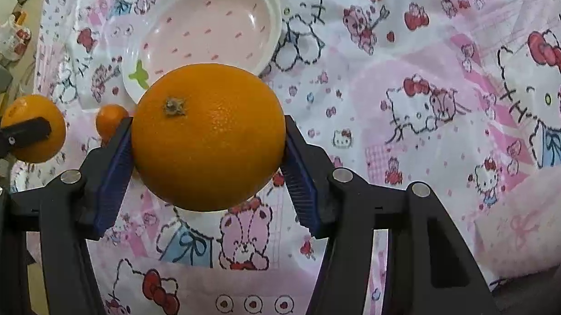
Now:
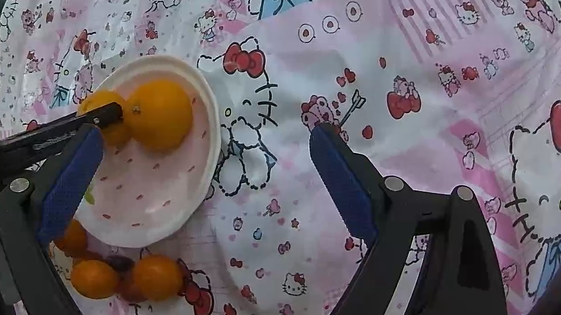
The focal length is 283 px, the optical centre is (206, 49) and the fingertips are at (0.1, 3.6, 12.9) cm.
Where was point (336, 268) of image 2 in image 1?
[375, 125]
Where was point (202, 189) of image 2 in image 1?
[261, 66]
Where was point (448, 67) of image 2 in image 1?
out of view
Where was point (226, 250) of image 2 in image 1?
[283, 110]
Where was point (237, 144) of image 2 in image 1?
[293, 33]
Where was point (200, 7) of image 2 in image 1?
out of view
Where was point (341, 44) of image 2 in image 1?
out of view
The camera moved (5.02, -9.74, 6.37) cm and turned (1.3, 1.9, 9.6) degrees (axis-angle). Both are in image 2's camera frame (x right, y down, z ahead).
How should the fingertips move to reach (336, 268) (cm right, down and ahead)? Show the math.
In image 1: (375, 125)
Lens distortion: too large to triangulate
Estimated depth: about 12.4 cm
Right of the camera: about 8.3 cm
Down from the camera: about 13.9 cm
Offset = (right, down, depth) - fingertips = (8.3, 13.9, 12.4) - (0.1, 3.6, 12.9) = (8.2, 10.3, -0.5) cm
If I closed now, would that point be between the fingertips? no
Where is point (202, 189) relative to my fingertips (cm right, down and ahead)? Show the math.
In image 1: (261, 66)
Lens distortion: too large to triangulate
Estimated depth: about 19.1 cm
Right of the camera: about -0.2 cm
Down from the camera: about 10.3 cm
Offset = (right, down, depth) - fingertips = (-0.2, 10.3, 19.1) - (0.1, 3.6, 12.9) = (-0.3, 6.7, 6.2) cm
If I closed now, would that point be between the fingertips? no
